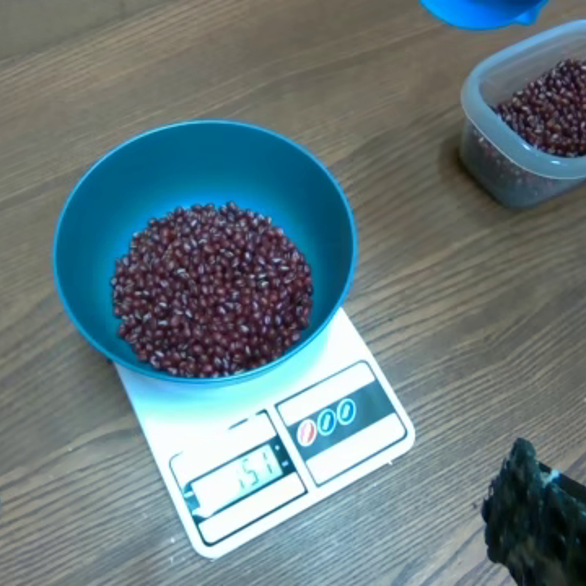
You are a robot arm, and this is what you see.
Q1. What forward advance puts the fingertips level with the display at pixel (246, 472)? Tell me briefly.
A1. The display at pixel (246, 472): 16.9 centimetres.

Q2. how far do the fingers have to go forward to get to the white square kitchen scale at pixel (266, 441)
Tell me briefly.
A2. Roughly 18.3 centimetres ahead of the tips.

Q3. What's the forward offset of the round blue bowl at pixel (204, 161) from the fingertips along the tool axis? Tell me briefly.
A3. Estimated 28.2 centimetres.

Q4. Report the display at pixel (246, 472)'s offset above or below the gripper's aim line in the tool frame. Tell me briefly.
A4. It's 16.5 centimetres down.

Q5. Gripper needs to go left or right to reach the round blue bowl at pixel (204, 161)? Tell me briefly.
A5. Should be left.

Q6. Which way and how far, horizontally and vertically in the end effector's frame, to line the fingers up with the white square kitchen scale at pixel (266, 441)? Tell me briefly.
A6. It's 1.0 centimetres to the right and 15.3 centimetres down.

